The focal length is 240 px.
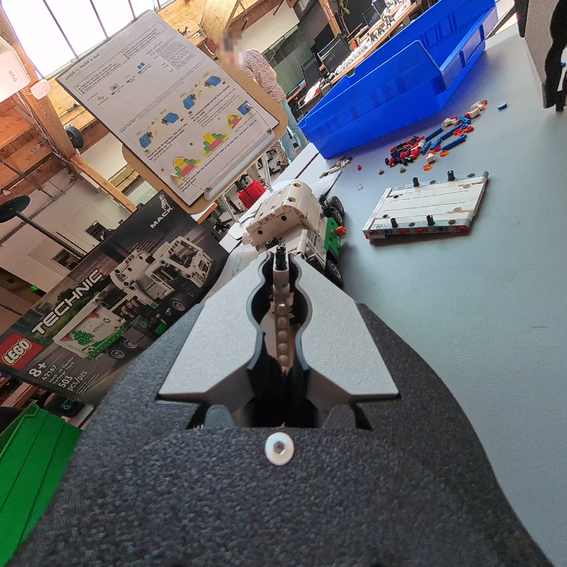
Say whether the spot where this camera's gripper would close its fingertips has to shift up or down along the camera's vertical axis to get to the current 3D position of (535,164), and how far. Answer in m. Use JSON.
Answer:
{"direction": "up", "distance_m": 0.085}

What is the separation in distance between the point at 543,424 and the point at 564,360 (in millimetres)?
34

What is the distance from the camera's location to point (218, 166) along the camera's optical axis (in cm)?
52.8

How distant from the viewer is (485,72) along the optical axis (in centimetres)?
36.1

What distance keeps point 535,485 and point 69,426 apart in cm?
52.0

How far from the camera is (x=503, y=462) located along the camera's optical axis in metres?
0.106

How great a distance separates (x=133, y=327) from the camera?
418 millimetres

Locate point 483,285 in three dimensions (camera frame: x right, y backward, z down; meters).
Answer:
(0.135, -0.161, 0.001)

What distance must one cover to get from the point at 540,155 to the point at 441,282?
0.476 ft

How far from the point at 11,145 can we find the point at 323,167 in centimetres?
689.3

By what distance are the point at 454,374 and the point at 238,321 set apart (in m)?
0.133

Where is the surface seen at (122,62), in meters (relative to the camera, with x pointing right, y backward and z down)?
(-0.377, -0.555, -0.516)

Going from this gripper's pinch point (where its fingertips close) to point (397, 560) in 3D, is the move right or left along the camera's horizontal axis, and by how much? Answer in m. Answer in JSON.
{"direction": "right", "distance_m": 0.018}

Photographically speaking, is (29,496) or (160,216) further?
(160,216)

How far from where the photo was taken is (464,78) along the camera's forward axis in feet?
1.283

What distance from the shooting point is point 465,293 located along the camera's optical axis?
0.540 ft

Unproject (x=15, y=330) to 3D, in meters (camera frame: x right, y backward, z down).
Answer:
(-0.376, -0.334, 0.067)

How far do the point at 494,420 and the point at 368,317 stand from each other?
93mm

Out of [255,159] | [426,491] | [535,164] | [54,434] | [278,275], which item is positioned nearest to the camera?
[426,491]

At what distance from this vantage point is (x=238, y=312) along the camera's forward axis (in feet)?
0.302

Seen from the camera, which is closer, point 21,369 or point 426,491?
point 426,491

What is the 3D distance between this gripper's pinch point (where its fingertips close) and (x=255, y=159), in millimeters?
475

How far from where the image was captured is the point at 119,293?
1.324ft

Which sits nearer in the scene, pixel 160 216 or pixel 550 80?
pixel 550 80

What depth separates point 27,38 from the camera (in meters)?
4.353

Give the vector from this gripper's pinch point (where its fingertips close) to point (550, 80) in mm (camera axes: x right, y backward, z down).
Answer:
(236, -58, -165)

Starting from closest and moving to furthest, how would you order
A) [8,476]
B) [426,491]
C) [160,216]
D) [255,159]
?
[426,491], [8,476], [160,216], [255,159]
